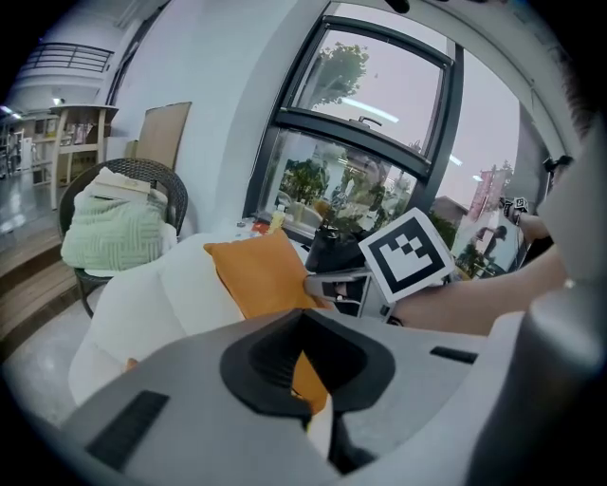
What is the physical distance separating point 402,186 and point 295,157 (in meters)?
0.664

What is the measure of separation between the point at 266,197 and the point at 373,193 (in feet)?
2.264

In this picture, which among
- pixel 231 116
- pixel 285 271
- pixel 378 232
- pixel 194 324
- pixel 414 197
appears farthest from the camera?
pixel 414 197

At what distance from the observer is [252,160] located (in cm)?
69.6

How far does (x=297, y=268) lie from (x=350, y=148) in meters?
0.790

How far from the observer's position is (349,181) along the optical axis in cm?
78.9

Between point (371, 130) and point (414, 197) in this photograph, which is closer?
point (371, 130)

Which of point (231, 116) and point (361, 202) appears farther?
point (361, 202)

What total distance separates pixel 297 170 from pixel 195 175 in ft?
1.865

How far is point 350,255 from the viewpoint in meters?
0.529

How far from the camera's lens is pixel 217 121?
1.483 ft

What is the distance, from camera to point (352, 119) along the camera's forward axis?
0.602 m

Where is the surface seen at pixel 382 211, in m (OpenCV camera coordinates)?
(0.488, -0.172, 0.790)

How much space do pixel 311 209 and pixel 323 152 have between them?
0.355 meters

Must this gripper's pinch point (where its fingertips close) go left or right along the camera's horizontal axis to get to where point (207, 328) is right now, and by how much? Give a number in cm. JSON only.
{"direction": "left", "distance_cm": 27.9}

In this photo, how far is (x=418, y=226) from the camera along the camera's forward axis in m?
0.102

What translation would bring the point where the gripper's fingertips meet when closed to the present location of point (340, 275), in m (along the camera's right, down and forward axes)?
(0.039, -0.010, 0.056)

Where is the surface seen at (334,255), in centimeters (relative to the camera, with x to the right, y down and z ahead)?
(12.9, 6.4, 55.8)

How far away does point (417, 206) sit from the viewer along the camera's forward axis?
62.0cm

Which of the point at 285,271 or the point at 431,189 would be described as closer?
the point at 285,271

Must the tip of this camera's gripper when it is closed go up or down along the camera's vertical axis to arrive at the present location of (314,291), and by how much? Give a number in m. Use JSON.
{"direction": "down", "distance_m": 0.023}

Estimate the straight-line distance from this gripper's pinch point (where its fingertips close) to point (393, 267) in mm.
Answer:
77

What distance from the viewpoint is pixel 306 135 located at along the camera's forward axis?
741 millimetres

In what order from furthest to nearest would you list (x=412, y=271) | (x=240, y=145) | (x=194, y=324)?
(x=240, y=145)
(x=194, y=324)
(x=412, y=271)

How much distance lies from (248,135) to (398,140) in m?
0.768

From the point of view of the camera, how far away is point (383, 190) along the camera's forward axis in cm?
74.7

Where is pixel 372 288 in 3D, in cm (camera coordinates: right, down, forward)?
(6.7, 4.6, 12.5)
